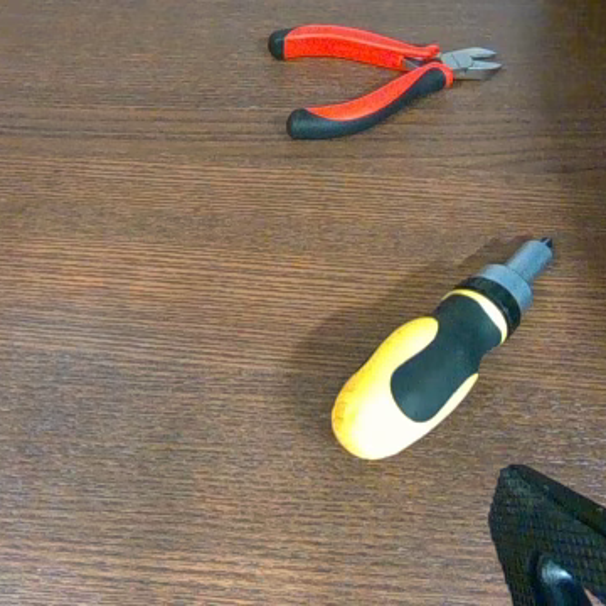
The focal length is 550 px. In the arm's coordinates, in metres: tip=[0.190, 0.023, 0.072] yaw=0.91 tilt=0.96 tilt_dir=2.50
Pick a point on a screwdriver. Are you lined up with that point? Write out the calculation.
Screwdriver: pixel (414, 379)
Spot straight below the gripper: (244, 545)
Gap right in the picture ~ 0.052 m
Gap up in the picture ~ 0.043 m
Picture right, in the arm's axes = (cos(yaw), sin(yaw)) = (cos(0.91), sin(0.91)) = (0.614, 0.790)
Picture up, in the arm's axes = (-sin(yaw), cos(yaw)) = (-0.790, 0.614)
Move = gap right * picture right + gap up * picture up = 0.052 * (0.614, 0.790) + 0.043 * (-0.790, 0.614) = (-0.002, 0.067) m
Goal = tip + move = (0.190, 0.023) + (-0.002, 0.067) = (0.188, 0.090) m
Distance to move = sqrt((-0.002)**2 + 0.067**2) = 0.067 m
Lined up (within 0.02 m)? 0.067 >= 0.02, so no
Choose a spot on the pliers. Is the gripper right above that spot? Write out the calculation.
Pliers: pixel (430, 66)
Spot straight below the gripper: (244, 545)
Gap right in the picture ~ 0.087 m
Gap up in the picture ~ 0.203 m
Picture right, in the arm's axes = (cos(yaw), sin(yaw)) = (cos(0.91), sin(0.91)) = (0.614, 0.790)
Picture up, in the arm's axes = (-sin(yaw), cos(yaw)) = (-0.790, 0.614)
Move = gap right * picture right + gap up * picture up = 0.087 * (0.614, 0.790) + 0.203 * (-0.790, 0.614) = (-0.107, 0.193) m
Goal = tip + move = (0.190, 0.023) + (-0.107, 0.193) = (0.083, 0.216) m
Distance to move = sqrt((-0.107)**2 + 0.193**2) = 0.221 m
Lined up (within 0.02 m)? 0.221 >= 0.02, so no
